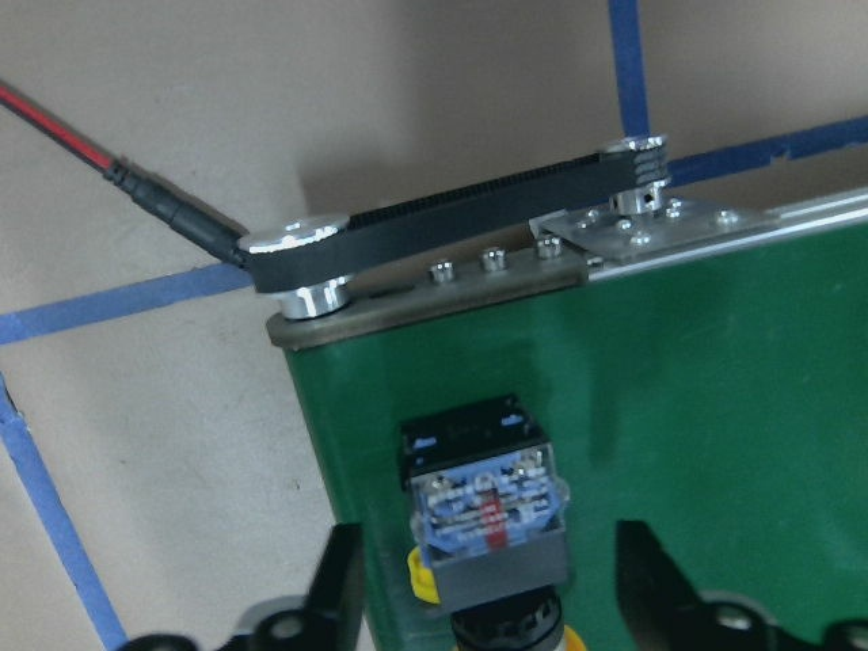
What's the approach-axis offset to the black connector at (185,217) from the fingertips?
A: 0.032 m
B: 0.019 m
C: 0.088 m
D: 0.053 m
D
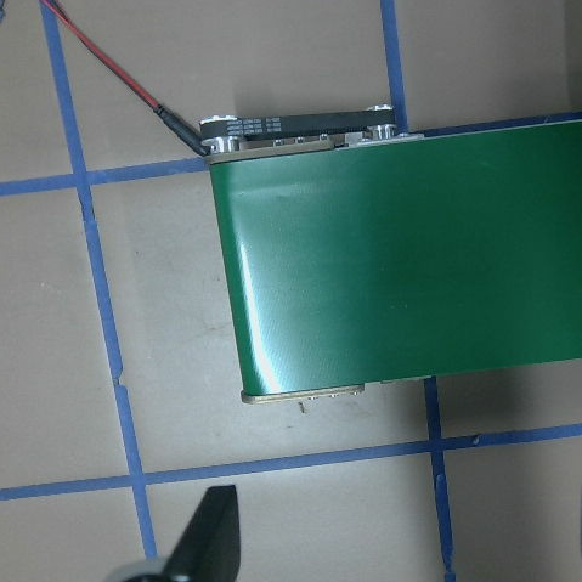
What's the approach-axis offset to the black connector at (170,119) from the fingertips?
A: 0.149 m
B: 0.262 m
B
